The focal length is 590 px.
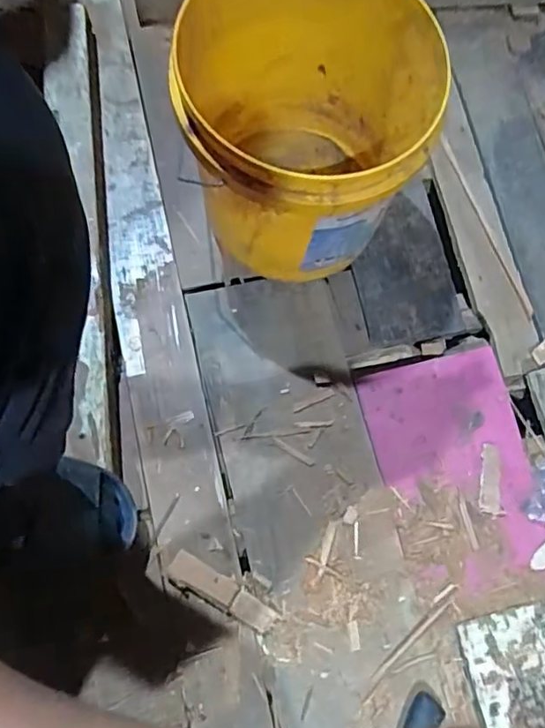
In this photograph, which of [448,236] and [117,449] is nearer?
[117,449]

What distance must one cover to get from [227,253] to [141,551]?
0.378 metres

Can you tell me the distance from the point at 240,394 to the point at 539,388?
0.370 metres

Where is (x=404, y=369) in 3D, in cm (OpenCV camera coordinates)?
(16.5, 0.7, 73.2)

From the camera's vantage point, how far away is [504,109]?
33.01 inches

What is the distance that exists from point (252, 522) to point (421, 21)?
56.0 cm

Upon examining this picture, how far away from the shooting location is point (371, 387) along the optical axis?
2.388 feet

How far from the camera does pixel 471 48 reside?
33.40 inches

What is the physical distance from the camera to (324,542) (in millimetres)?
669

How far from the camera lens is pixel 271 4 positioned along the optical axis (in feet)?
2.085

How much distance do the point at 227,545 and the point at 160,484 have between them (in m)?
0.103

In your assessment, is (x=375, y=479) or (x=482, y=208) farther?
(x=482, y=208)

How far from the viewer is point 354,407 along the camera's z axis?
723mm

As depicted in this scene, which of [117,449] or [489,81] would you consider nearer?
[117,449]

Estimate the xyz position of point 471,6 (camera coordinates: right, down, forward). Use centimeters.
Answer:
(29.6, -52.9, 87.8)

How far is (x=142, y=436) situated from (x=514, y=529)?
1.477 ft

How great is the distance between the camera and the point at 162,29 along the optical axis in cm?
86.3

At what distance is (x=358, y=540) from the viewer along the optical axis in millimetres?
671

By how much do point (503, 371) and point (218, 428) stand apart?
36.4 centimetres

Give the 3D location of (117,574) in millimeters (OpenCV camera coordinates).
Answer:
(-167, 230, 655)

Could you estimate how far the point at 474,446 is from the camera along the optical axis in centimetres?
70.1
